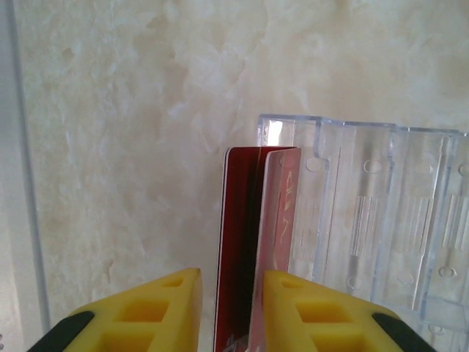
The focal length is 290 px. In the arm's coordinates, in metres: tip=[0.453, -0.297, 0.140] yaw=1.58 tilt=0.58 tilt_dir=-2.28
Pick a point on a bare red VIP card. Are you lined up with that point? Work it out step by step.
Bare red VIP card: pixel (282, 164)
Spot straight below the gripper: (250, 267)
Gap right in the image: about 0.008 m
Gap up in the image: about 0.038 m
Image right, in the arm's axes = (cos(yaw), sin(yaw)) = (cos(1.58), sin(1.58)) = (-0.009, 1.000)
Image up, in the arm's axes = (-sin(yaw), cos(yaw)) = (-1.000, -0.009)
Move = gap right * image right + gap up * image up = 0.008 * (-0.009, 1.000) + 0.038 * (-1.000, -0.009) = (-0.038, 0.008) m
Goal = tip + move = (0.453, -0.297) + (-0.038, 0.008) = (0.415, -0.289) m
Length of the move = sqrt((-0.038)^2 + 0.008^2) = 0.039 m
Lined up (within 0.02 m)? 0.039 >= 0.02, so no
